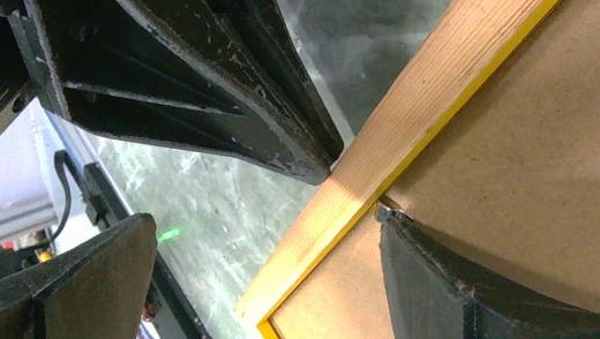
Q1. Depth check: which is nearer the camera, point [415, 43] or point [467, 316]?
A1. point [467, 316]

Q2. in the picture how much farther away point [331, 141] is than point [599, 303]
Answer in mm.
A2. 42

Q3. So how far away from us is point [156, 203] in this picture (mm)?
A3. 358

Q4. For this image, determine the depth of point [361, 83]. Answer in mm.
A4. 161

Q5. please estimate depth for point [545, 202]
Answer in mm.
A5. 116

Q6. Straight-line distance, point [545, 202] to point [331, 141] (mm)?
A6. 63

